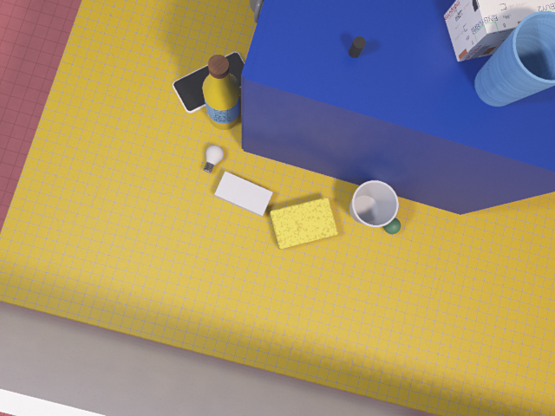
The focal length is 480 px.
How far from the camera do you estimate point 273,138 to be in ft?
2.544

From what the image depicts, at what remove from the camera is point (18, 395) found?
0.473 meters

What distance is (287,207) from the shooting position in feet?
2.873

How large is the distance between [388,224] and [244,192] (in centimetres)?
27.3

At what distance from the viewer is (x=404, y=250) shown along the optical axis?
91.6 cm

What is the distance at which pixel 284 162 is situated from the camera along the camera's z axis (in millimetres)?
915

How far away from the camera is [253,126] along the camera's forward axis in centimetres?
74.5

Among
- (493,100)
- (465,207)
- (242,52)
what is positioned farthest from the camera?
(242,52)

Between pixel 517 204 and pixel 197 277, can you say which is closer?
pixel 197 277

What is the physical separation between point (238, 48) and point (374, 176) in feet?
1.215

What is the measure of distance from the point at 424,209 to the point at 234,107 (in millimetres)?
411

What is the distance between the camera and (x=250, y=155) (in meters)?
0.917

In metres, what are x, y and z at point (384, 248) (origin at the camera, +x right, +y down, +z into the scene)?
(0.203, 0.076, 0.914)

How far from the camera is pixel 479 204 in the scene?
819 mm

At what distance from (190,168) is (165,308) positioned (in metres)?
0.260

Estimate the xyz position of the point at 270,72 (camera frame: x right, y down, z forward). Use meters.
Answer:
(-0.008, -0.161, 0.571)

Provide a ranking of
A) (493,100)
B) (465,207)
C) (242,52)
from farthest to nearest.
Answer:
(242,52), (465,207), (493,100)

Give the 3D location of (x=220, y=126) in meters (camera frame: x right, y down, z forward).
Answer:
(-0.106, -0.151, 0.901)

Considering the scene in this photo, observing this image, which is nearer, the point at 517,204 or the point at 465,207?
the point at 465,207

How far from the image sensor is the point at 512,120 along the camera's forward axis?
586 mm

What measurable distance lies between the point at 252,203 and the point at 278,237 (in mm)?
78

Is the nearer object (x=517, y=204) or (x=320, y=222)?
(x=320, y=222)

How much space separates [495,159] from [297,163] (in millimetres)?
375
